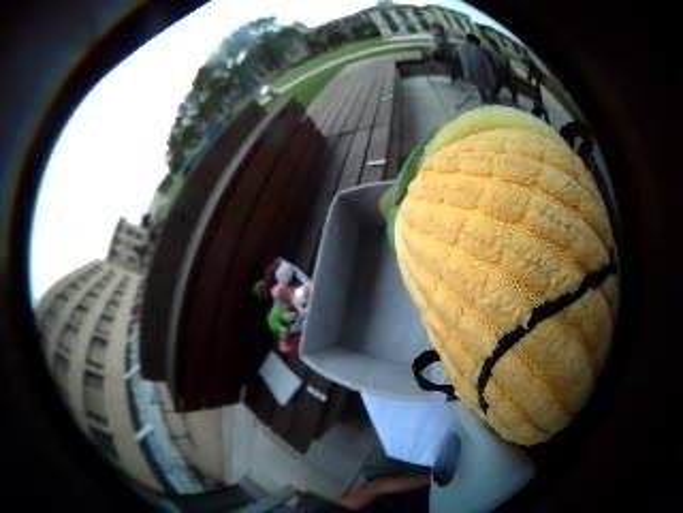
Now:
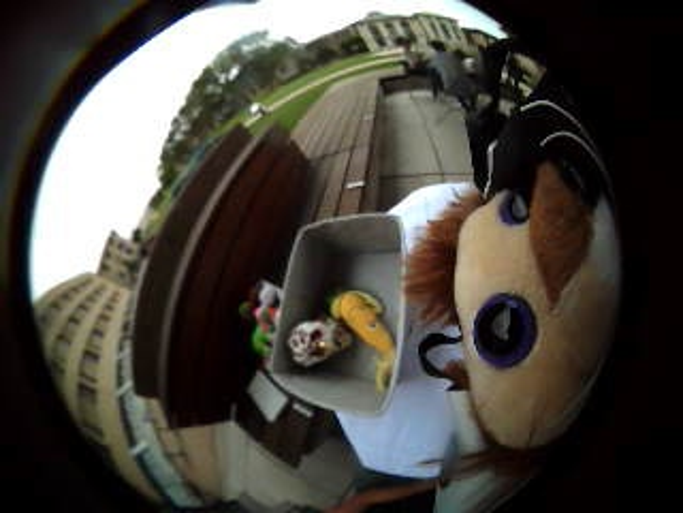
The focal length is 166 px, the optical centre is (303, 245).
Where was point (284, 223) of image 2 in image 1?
[301, 202]
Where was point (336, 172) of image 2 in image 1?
[355, 150]
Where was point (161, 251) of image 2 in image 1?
[171, 234]
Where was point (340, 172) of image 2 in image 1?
[360, 149]
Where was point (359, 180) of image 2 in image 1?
[381, 158]
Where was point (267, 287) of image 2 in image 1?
[285, 265]
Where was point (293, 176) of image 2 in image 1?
[309, 154]
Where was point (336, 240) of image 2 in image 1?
[371, 206]
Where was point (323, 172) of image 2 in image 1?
[341, 150]
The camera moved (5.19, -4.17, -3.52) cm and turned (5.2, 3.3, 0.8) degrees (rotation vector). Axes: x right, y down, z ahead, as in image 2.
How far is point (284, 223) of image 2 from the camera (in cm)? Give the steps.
In image 1: (301, 202)
Lens distortion: small
Without the rotation = (301, 202) rotated by (-5.2, -3.3, -0.8) degrees = (291, 218)
Shift in x = 291 - 284 = 7 px, too small to triangulate
Depth ≈ 128.8 cm
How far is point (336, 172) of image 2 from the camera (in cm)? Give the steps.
In image 1: (355, 150)
Lens distortion: too large to triangulate
Depth ≈ 131.0 cm
